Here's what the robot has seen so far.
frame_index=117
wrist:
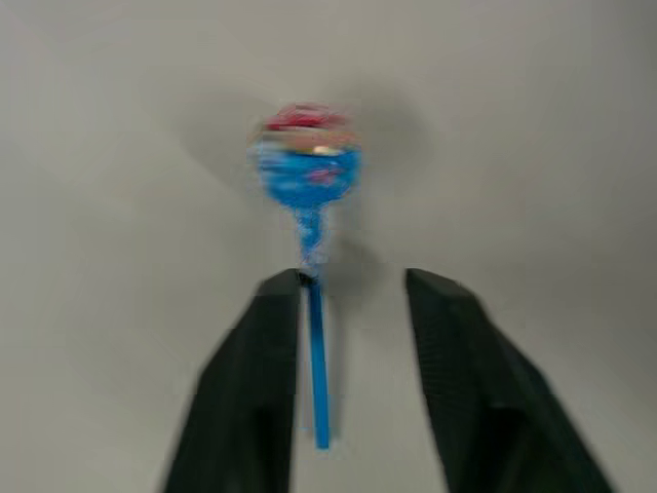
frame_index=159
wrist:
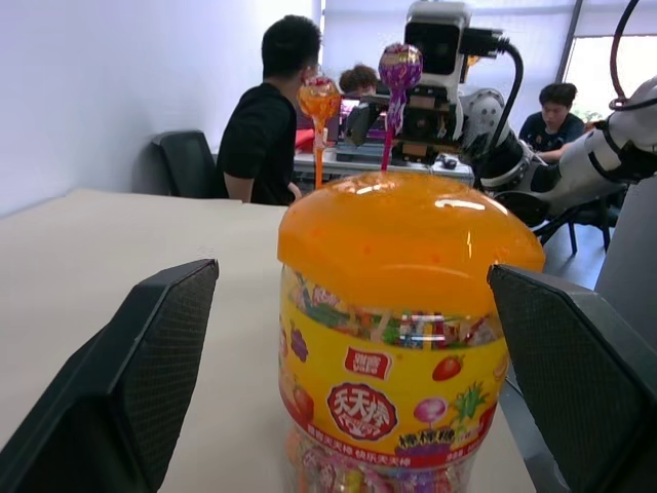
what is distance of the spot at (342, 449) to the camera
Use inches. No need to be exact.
I'd estimate 8 in.
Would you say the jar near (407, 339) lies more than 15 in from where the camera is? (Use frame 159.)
no
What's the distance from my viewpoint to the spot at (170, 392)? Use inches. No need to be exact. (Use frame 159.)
3 in, roughly.
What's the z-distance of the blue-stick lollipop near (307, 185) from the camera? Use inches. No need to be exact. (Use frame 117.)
Roughly 4 in from the viewpoint.
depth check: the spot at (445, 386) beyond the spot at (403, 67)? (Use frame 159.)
no
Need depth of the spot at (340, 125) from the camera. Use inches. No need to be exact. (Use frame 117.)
I'd say 4 in.
